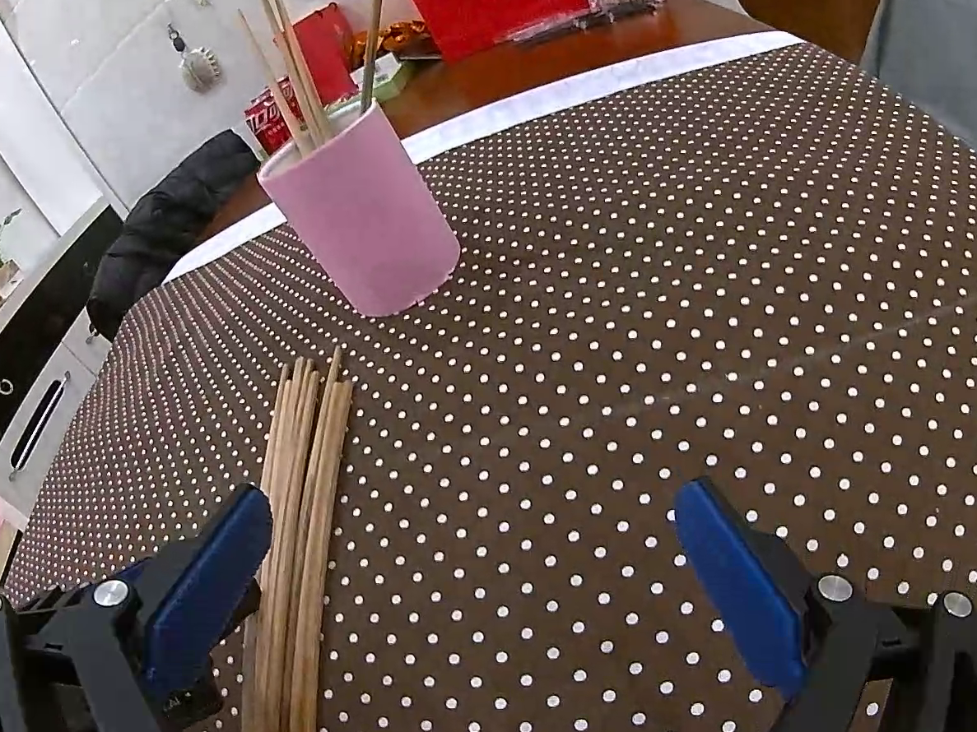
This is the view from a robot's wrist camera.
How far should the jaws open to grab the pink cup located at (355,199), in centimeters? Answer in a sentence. A gripper closing on the pink cup located at (355,199) needs an opening of about 7.7 cm.
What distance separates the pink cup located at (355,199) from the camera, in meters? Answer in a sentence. The camera is separated from the pink cup located at (355,199) by 0.255 m.
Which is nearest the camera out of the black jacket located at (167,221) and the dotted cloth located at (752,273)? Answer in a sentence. Of the black jacket located at (167,221) and the dotted cloth located at (752,273), the lower depth value goes to the dotted cloth.
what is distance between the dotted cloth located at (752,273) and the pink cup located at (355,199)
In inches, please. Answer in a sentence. Measured point to point, the dotted cloth located at (752,273) and the pink cup located at (355,199) are 7.9 in apart.
